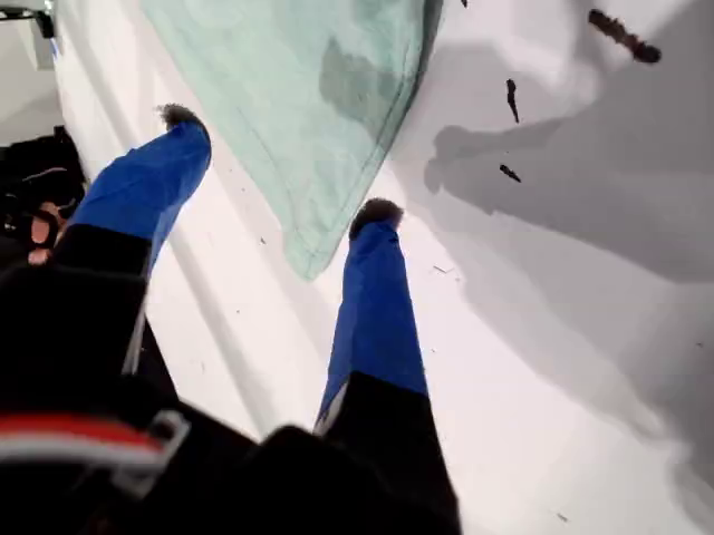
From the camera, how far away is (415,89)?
0.487ft

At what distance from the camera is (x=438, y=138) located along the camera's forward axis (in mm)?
148
